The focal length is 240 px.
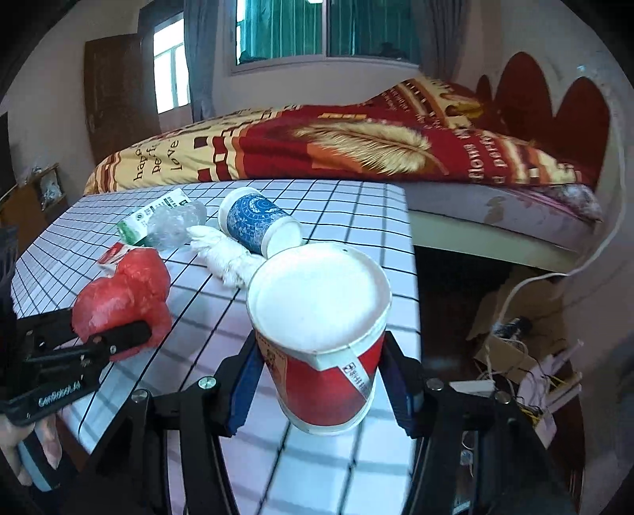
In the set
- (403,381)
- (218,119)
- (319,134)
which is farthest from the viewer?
(218,119)

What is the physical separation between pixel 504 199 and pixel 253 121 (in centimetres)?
76.5

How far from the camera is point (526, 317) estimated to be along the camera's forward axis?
0.617 metres

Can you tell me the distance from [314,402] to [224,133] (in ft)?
2.135

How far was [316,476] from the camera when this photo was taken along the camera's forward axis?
4.31 inches

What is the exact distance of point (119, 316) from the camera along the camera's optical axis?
0.125m

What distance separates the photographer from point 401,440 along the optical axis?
4.87 inches

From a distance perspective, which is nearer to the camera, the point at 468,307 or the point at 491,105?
the point at 468,307

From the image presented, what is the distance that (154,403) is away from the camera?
62mm

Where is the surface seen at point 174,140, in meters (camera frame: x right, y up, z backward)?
(-0.416, 0.377, -0.528)

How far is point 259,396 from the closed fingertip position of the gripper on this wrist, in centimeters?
7.2

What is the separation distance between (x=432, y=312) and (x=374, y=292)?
2.518ft

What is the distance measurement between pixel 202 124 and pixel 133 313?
4.303ft

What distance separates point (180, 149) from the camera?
0.514 meters

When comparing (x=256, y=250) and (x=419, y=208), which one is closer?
(x=256, y=250)

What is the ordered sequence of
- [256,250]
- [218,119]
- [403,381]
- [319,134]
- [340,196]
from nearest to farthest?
[403,381] → [256,250] → [340,196] → [319,134] → [218,119]

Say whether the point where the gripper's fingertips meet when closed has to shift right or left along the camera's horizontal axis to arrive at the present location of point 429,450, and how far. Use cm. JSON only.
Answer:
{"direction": "right", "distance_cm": 2.6}

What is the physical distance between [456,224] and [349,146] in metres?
0.311

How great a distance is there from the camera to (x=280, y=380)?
88mm

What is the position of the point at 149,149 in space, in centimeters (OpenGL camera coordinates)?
(-51.7, 37.6, -53.4)

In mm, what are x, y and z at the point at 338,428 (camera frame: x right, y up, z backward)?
(10, -80, -107)

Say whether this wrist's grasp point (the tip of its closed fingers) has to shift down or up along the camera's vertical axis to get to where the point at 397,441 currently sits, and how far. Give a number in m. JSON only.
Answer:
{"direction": "down", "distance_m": 0.072}

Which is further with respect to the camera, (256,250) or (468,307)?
(468,307)

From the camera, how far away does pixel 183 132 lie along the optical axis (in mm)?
830

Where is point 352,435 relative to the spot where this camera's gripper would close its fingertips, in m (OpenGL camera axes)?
(0.020, -0.068, -0.001)

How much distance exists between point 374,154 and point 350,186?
9.4 centimetres

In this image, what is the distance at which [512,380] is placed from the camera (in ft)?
1.659
